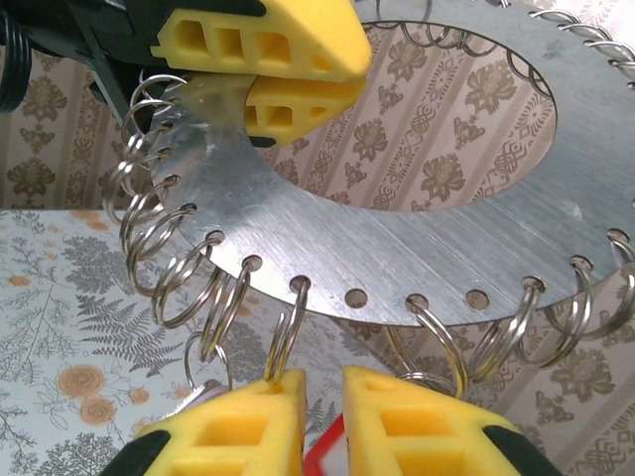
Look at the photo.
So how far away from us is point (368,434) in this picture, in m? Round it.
0.06 m
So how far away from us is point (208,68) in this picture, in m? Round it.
0.12 m
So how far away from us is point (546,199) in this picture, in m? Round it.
0.09 m
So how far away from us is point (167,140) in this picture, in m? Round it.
0.11 m
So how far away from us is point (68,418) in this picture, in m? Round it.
0.35 m
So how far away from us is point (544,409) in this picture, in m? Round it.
0.51 m
